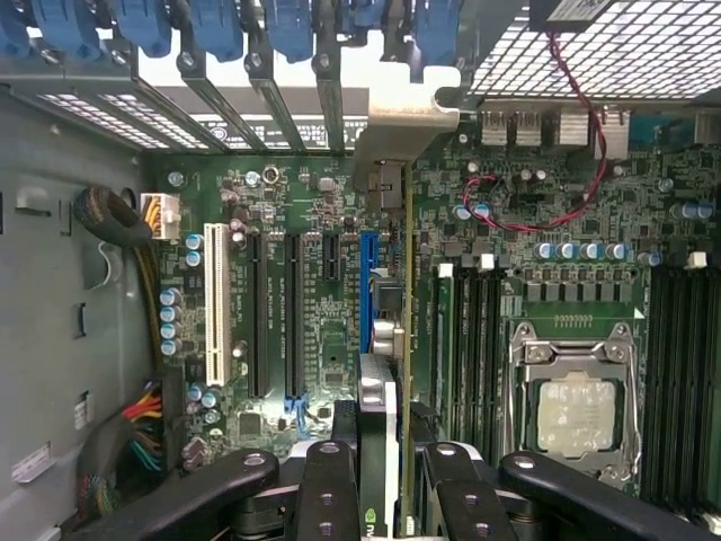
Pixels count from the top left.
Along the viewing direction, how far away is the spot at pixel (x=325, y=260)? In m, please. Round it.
I'd estimate 0.24 m.
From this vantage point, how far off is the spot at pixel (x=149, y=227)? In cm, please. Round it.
20 cm.
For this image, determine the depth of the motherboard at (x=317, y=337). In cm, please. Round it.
Maybe 25 cm.
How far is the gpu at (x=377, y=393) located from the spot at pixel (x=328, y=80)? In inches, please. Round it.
4 in
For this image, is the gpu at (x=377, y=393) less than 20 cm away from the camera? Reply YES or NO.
YES
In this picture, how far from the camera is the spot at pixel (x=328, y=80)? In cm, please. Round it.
That's 13 cm.
